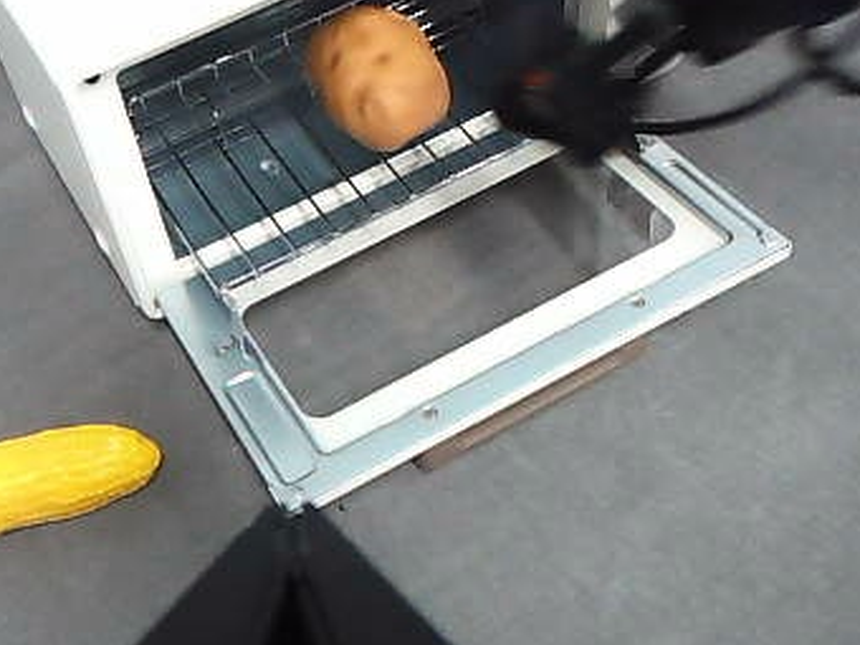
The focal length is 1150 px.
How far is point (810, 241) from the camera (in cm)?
63.9
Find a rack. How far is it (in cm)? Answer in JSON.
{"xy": [256, 175], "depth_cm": 67.7}
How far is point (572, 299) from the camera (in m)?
0.590
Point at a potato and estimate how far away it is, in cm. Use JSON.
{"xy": [380, 79], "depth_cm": 57.5}
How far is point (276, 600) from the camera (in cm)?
10.5
